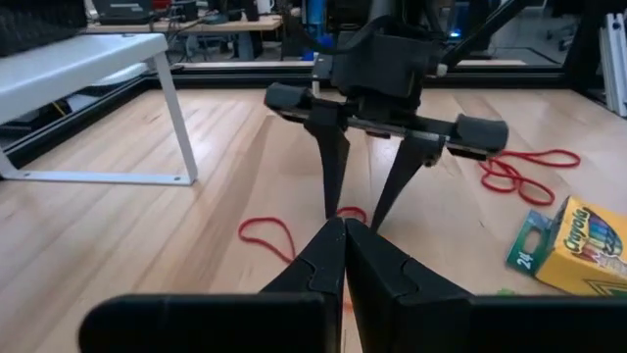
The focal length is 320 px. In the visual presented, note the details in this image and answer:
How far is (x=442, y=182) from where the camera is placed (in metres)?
0.303

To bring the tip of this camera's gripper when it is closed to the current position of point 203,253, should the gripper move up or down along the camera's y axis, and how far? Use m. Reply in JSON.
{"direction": "down", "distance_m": 0.037}

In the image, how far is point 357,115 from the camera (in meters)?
0.244

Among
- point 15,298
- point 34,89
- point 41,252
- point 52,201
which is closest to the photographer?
point 34,89

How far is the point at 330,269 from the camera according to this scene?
70mm

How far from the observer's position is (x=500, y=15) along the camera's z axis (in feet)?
1.512

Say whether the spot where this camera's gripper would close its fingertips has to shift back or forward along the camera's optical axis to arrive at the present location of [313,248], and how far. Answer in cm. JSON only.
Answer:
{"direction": "back", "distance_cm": 2.9}

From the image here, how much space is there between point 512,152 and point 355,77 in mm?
236

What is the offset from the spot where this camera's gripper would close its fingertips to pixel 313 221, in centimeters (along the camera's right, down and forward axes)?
(-1.2, 1.6, 15.5)

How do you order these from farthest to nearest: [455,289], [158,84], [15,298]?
[158,84], [15,298], [455,289]

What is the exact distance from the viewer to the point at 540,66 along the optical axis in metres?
0.535

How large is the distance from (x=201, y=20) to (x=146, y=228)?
1773mm

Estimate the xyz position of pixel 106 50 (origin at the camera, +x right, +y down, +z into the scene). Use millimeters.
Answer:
(-134, -82, 201)

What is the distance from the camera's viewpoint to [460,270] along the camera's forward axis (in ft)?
0.713

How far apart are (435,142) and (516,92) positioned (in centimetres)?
38.7

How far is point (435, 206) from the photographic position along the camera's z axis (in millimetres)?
275

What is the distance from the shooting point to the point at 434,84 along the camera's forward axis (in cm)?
52.4

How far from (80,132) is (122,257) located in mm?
292

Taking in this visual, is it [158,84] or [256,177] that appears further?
[158,84]

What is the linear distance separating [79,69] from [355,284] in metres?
0.189

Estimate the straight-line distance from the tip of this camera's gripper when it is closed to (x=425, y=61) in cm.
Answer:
12.3

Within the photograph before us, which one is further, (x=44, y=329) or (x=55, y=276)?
(x=55, y=276)

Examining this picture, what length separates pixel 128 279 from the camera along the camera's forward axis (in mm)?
220

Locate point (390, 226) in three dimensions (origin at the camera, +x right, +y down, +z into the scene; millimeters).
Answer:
(60, 38, 257)

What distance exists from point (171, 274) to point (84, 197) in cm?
15.4

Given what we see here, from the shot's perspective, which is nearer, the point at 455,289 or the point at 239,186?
the point at 455,289

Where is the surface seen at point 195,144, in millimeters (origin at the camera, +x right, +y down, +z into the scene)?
(-148, -43, 388)
